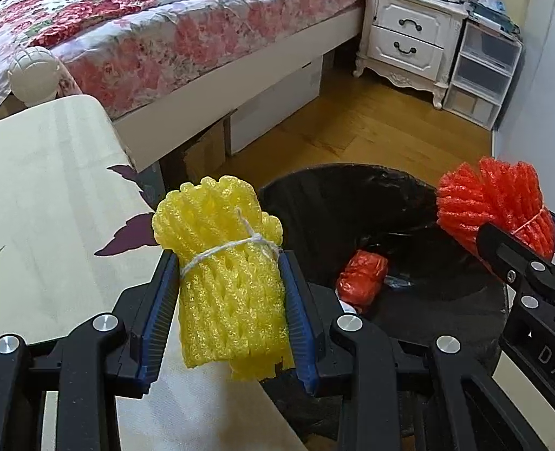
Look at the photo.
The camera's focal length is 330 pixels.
<question>The surface at column 471, row 15 is less than 80 cm from camera, true? Write 1 for yes and 0 for no.</question>
<answer>0</answer>
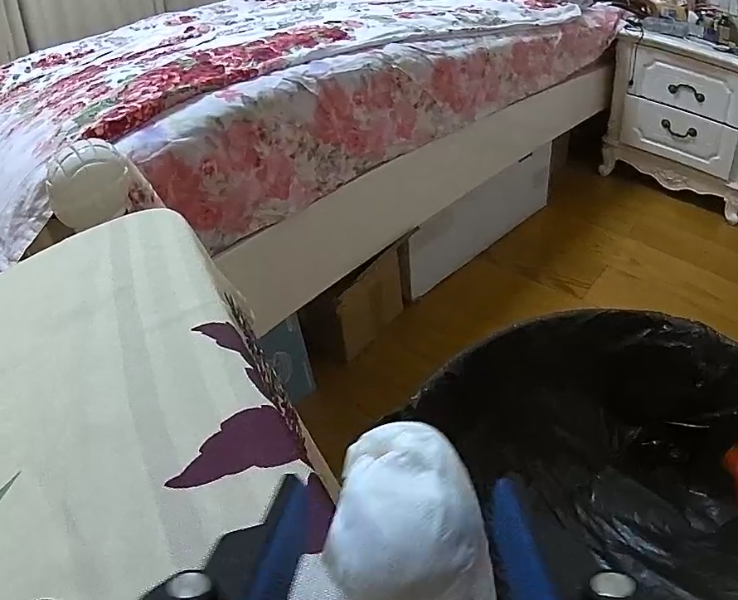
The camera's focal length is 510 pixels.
<question>The surface at column 702, row 558 is less than 50 cm from camera, true? Write 1 for yes and 0 for no.</question>
<answer>1</answer>
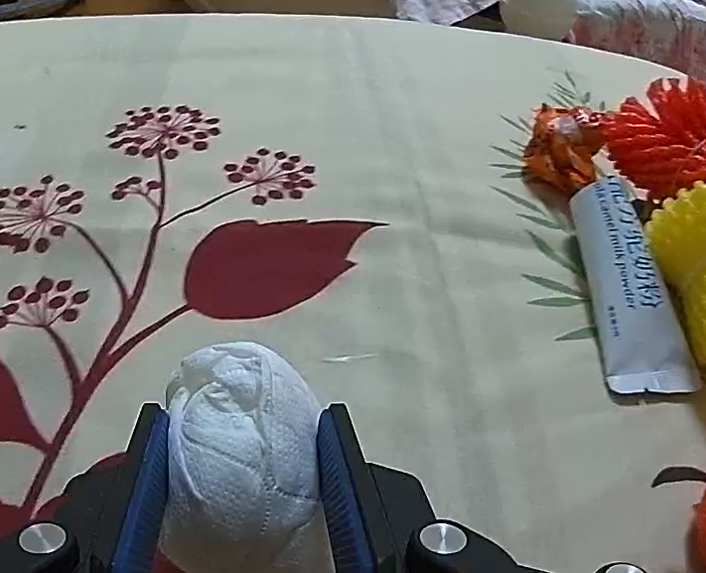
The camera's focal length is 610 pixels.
<question>The surface at column 216, row 306 is less than 40 cm from camera, true? Write 1 for yes and 0 for no.</question>
<answer>1</answer>
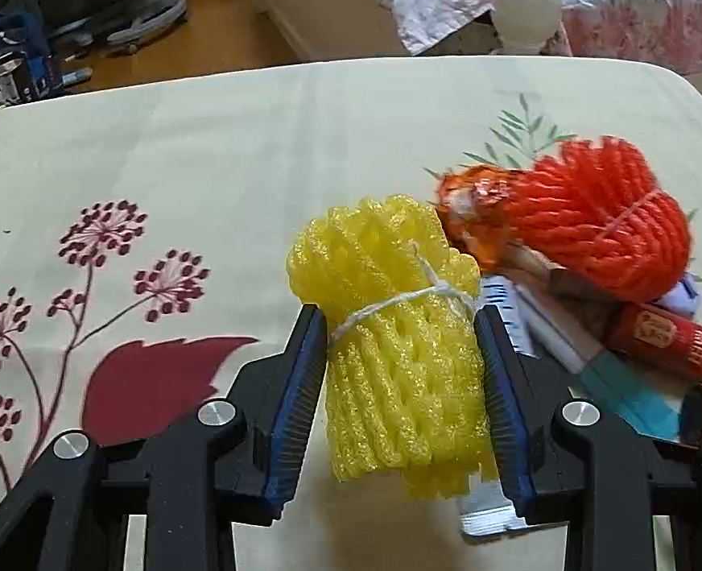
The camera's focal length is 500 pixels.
<question>The surface at column 382, row 114 is less than 67 cm from camera, true? Write 1 for yes and 0 for no.</question>
<answer>1</answer>
